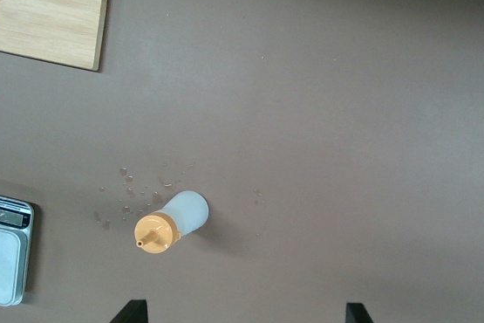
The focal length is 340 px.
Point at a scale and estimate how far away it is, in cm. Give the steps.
Pixel: (10, 215)
Edge pixels: (12, 199), (12, 305)
Size in pixels = 305 - 199 = 106 px
True size: about 19.7 cm
Depth = focal length * true size / size in pixels = 340 * 19.7 / 106 = 63.2 cm
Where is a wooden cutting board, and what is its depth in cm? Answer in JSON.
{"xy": [51, 21], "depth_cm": 56.7}
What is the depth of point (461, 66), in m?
0.541
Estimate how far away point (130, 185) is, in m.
0.608
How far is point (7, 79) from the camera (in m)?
0.598
